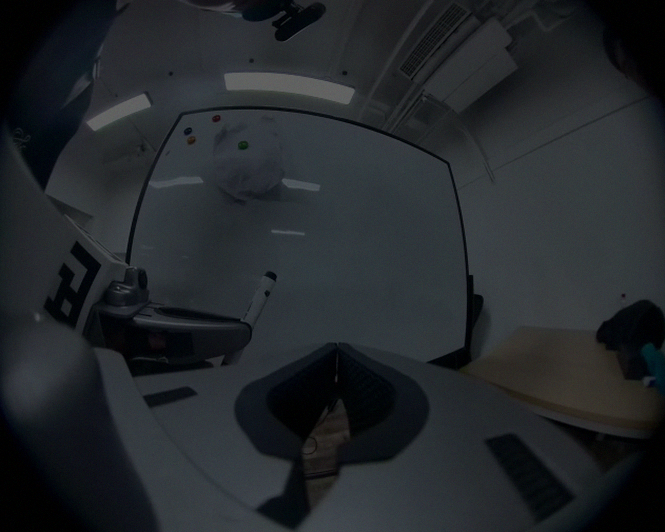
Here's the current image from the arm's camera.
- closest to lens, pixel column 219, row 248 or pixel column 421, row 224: Pixel column 219, row 248.
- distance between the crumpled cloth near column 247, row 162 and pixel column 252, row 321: 44.8cm.
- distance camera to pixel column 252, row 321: 15.1cm.
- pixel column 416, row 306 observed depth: 47.2cm.
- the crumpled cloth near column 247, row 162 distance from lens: 37.6cm.
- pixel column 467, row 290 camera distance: 55.2cm.
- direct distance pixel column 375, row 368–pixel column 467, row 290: 73.7cm.
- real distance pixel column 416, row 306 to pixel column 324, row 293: 31.0cm.
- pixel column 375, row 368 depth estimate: 6.9cm.
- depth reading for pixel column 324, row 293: 40.0cm.
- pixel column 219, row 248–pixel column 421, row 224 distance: 62.6cm.
